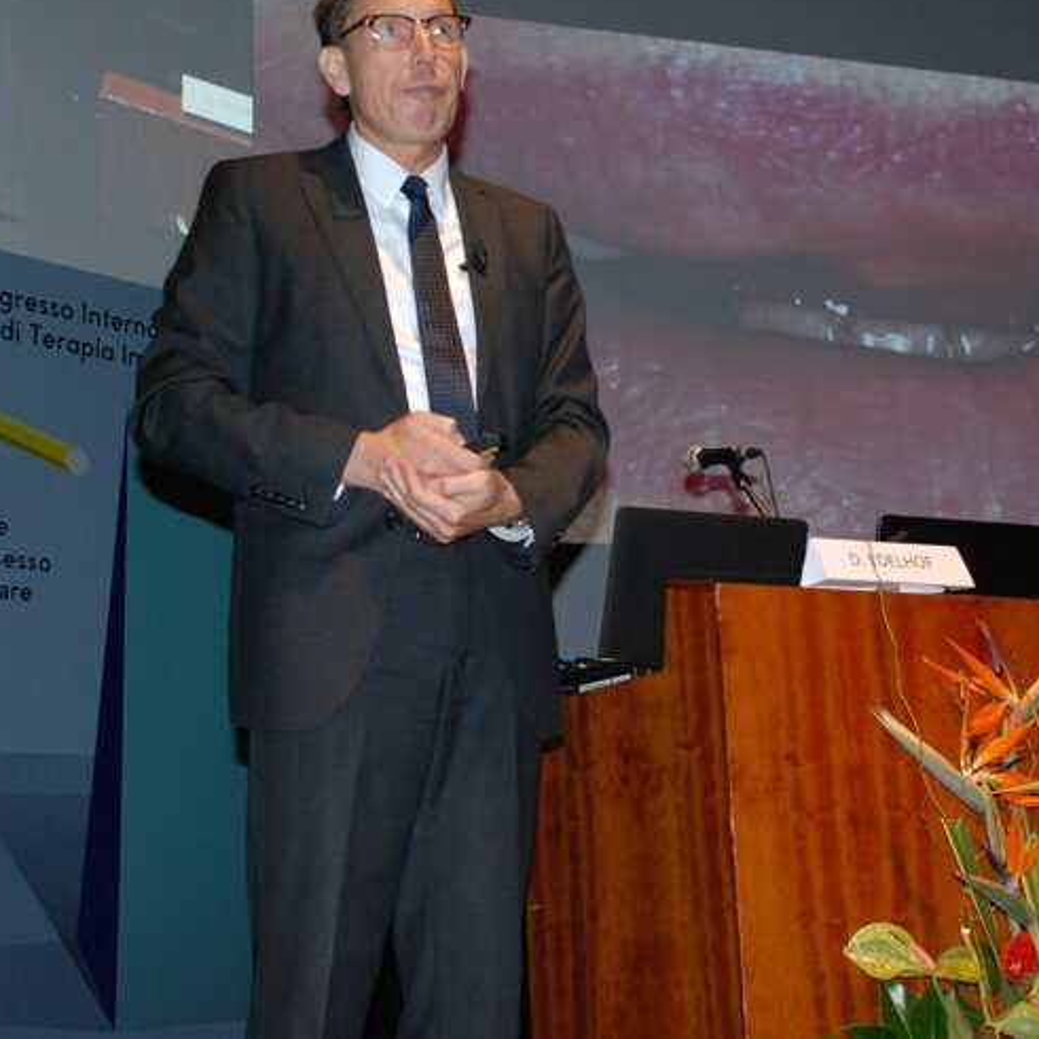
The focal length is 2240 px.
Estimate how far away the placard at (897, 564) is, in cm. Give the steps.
Edge pixels: (802, 566), (972, 575)
True size ≈ 27.5 cm
Size in the image = √((972 − 802)² + (575 − 566)²) = 170 px
Distance = focal length × true size ÷ size in the image = 2240 × 27.5 ÷ 170 = 362.4 cm
